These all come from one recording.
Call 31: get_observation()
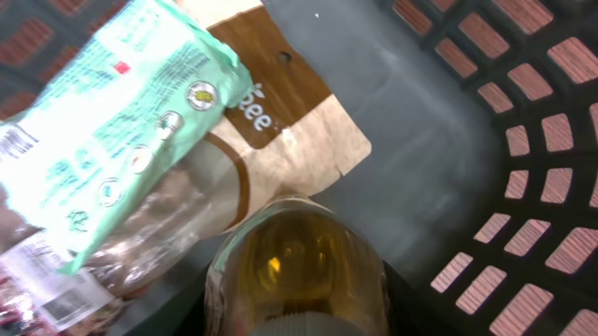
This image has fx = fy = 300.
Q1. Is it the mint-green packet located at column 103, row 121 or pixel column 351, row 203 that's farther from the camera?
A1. pixel column 351, row 203

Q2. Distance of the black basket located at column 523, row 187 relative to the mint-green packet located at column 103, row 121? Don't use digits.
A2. twenty-one centimetres

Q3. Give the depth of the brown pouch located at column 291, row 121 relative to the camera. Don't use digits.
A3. seventeen centimetres

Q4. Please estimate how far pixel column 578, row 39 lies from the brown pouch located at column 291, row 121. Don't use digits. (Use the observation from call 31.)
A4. thirteen centimetres

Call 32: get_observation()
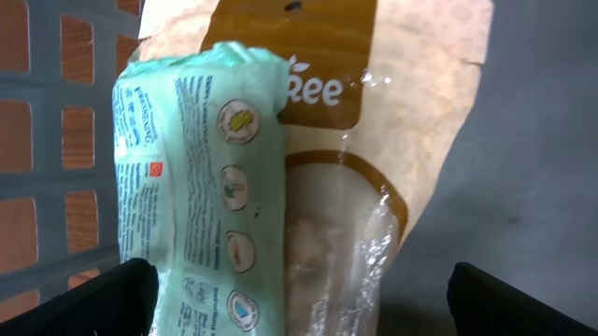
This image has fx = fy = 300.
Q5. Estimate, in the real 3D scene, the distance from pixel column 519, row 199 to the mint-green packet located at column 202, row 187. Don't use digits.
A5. twelve centimetres

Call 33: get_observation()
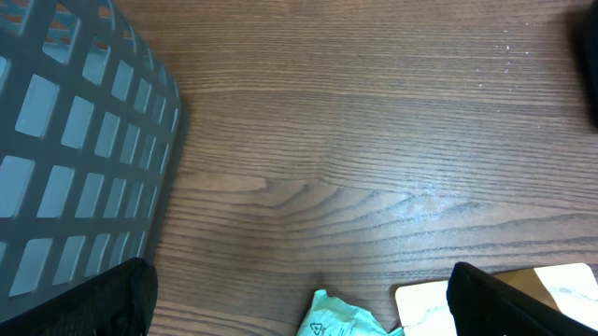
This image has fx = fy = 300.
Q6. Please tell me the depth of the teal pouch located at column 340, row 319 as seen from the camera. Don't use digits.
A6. twenty-three centimetres

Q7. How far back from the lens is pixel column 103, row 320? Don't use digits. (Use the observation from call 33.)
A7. seven centimetres

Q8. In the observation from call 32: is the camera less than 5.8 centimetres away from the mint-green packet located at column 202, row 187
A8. no

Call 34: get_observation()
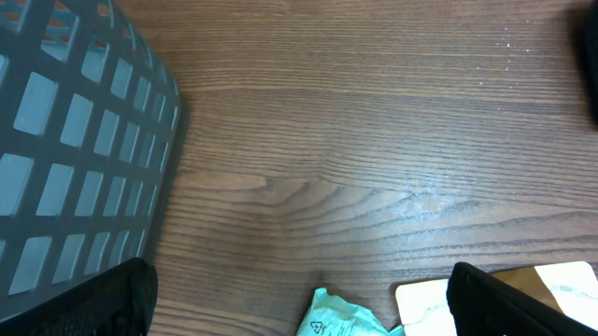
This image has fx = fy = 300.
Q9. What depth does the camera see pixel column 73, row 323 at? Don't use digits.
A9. six centimetres

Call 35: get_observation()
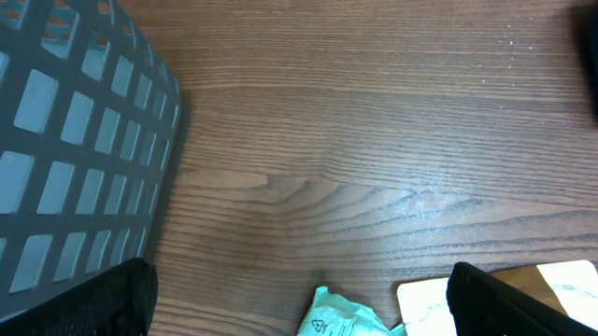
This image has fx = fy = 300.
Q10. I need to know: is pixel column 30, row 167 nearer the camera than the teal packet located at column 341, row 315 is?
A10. yes

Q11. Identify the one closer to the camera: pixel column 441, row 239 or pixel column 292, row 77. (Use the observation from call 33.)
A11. pixel column 441, row 239

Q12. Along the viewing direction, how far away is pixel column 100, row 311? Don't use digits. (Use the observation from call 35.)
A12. seven centimetres

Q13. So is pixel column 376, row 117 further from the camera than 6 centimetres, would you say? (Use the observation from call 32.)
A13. yes

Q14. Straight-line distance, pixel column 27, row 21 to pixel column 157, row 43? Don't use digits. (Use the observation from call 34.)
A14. twenty-two centimetres

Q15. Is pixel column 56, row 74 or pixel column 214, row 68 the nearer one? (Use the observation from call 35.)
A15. pixel column 56, row 74

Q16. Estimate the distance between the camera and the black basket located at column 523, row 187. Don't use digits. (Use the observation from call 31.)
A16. sixteen centimetres

